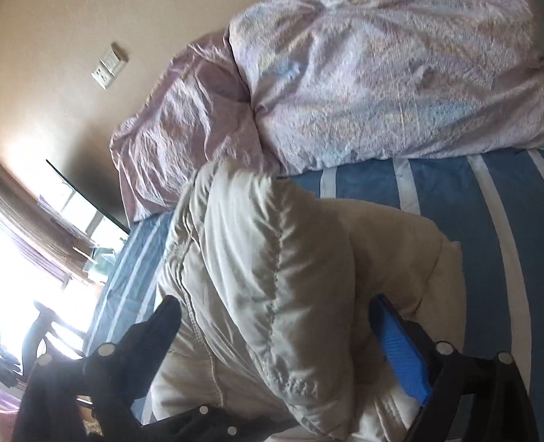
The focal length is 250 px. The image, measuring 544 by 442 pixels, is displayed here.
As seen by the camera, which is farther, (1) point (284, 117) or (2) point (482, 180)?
(1) point (284, 117)

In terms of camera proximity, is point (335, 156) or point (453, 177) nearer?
point (453, 177)

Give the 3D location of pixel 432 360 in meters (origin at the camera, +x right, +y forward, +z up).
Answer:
(0.053, 0.059, -0.045)

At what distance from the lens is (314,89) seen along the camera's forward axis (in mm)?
370

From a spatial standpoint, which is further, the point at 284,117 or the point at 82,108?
the point at 82,108

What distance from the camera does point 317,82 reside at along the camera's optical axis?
356mm

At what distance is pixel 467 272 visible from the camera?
21.2cm

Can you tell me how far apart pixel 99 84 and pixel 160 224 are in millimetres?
558

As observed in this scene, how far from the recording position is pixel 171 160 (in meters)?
0.536

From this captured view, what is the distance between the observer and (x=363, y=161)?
1.320 ft

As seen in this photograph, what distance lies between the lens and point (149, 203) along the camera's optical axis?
0.672m

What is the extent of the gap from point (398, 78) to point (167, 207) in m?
0.635

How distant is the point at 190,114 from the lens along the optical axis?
47.6 centimetres

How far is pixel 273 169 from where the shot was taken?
19.11 inches

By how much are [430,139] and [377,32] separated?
17.2 centimetres

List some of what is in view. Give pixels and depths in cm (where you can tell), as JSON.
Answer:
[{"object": "crumpled lilac duvet", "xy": [377, 69], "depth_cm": 27.1}, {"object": "blue striped bedsheet", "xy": [519, 251]}]

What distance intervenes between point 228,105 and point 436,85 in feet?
1.223

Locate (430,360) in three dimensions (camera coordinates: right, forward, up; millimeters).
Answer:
(52, 59, -45)
